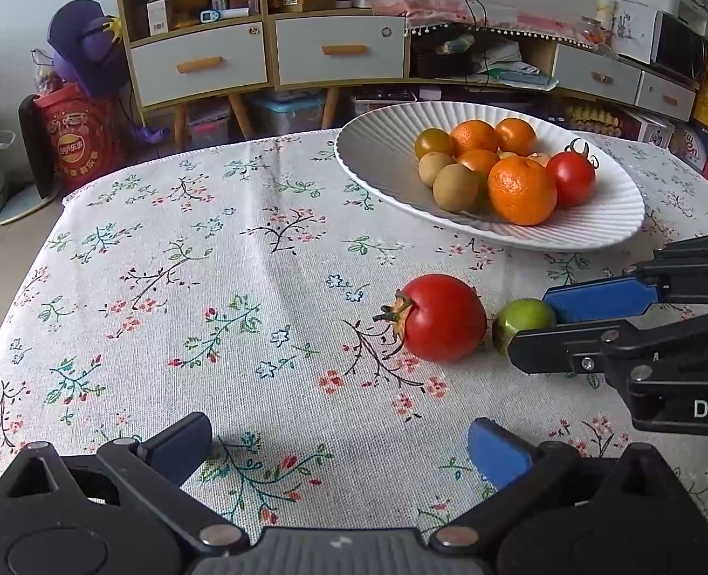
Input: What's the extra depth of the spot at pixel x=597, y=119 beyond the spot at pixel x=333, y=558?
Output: Estimated 122.5 centimeters.
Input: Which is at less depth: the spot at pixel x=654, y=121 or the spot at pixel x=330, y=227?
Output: It's the spot at pixel x=330, y=227.
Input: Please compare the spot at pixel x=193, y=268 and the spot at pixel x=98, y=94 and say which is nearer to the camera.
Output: The spot at pixel x=193, y=268, it seems.
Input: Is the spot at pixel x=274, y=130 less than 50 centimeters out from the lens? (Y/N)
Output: N.
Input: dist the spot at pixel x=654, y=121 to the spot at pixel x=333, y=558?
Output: 192.7 centimeters or so.
